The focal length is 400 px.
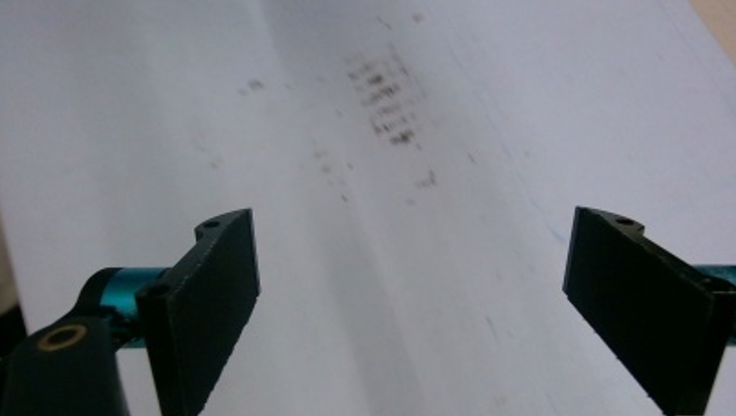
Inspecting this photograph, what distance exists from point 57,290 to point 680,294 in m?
0.277

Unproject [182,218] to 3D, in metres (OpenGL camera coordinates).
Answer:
(-0.111, -0.007, -0.238)

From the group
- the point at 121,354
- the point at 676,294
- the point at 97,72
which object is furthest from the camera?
the point at 97,72

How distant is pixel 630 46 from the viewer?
298mm

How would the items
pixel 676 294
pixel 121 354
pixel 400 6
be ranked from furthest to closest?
pixel 400 6, pixel 121 354, pixel 676 294

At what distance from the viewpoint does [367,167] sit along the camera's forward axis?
25.6cm

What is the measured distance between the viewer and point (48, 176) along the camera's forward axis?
9.31 inches

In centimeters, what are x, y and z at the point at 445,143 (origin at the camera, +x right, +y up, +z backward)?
(5.2, 4.3, -26.5)

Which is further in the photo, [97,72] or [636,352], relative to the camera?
[97,72]

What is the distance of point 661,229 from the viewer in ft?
0.868

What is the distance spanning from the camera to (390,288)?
240 mm

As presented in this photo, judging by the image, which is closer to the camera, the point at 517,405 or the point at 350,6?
the point at 517,405

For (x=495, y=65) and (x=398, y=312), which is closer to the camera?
(x=398, y=312)

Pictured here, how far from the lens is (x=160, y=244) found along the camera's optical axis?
0.233 m

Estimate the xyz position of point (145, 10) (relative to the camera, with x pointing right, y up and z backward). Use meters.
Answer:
(-0.152, 0.135, -0.269)

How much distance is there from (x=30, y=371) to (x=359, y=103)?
9.31 inches

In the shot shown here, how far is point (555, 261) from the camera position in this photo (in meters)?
0.253

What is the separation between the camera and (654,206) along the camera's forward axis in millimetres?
268

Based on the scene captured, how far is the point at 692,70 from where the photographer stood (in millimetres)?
298

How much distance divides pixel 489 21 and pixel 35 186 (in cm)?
31.8

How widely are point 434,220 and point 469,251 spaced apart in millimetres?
29

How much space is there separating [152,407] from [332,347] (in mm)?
100

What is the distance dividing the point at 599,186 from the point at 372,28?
19.1 cm
